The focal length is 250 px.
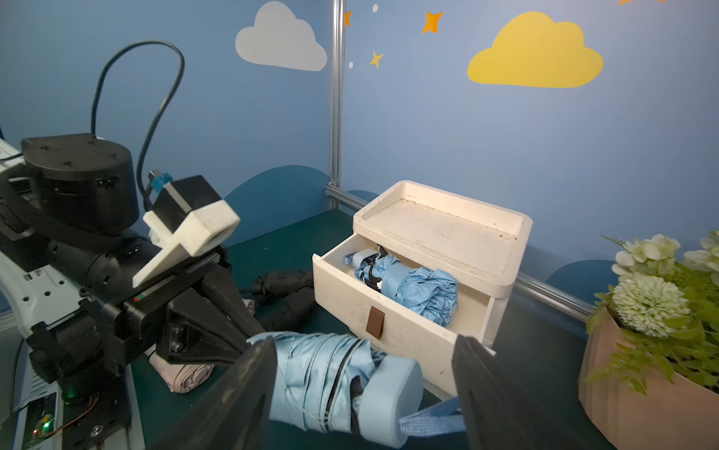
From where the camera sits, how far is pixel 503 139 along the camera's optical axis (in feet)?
1.915

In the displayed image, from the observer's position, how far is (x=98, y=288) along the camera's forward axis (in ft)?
0.667

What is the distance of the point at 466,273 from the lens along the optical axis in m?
0.363

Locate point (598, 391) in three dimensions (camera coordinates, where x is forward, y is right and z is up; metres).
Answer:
(0.403, 0.383, -0.266)

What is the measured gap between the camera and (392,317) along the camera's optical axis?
325 millimetres

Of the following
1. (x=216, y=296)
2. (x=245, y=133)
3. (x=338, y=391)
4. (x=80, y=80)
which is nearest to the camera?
(x=338, y=391)

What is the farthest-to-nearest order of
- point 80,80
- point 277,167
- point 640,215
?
point 277,167, point 80,80, point 640,215

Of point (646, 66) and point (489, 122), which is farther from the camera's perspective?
point (489, 122)

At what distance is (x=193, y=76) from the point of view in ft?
2.080

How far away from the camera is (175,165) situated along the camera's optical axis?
66.6cm

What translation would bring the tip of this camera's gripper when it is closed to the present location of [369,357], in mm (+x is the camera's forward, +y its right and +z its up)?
(70, 6, -37)

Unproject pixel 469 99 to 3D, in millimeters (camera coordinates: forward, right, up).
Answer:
(615, 267, 258)

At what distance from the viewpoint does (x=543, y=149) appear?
0.533 m

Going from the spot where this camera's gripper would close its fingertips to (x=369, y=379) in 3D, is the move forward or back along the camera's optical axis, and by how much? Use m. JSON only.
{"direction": "forward", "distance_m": 0.063}

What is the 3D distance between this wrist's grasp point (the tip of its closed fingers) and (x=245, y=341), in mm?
158

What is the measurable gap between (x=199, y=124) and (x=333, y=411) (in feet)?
2.440

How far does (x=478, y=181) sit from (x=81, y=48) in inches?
35.61

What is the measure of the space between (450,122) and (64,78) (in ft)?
2.756

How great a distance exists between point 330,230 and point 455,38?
2.153 ft

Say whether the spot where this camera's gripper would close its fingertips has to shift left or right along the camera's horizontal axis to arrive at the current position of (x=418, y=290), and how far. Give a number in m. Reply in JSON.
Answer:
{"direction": "right", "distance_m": 0.084}

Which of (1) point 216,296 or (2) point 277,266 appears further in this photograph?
(2) point 277,266

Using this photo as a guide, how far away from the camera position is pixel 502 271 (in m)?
0.372

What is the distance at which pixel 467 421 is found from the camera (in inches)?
3.38

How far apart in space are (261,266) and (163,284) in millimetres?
558

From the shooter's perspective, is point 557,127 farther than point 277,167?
No

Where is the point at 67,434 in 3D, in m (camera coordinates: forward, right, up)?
(0.372, -0.430, -0.303)

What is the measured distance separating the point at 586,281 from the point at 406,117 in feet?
1.897
